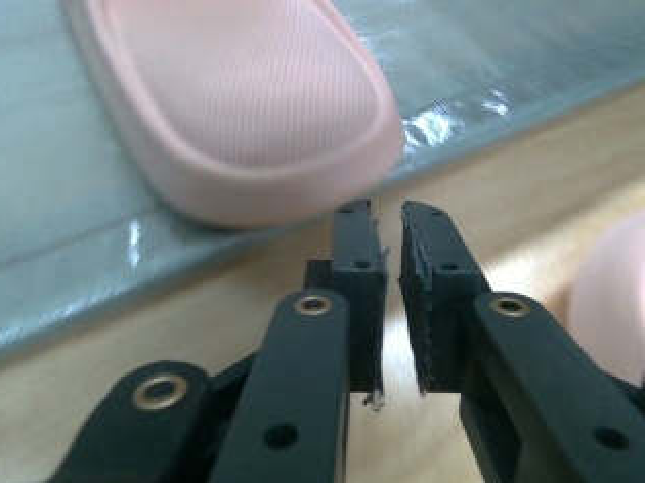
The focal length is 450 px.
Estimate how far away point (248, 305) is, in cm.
13.9
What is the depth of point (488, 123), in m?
0.190
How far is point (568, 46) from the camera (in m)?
0.227
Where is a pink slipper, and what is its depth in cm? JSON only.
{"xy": [252, 101], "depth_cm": 13.6}
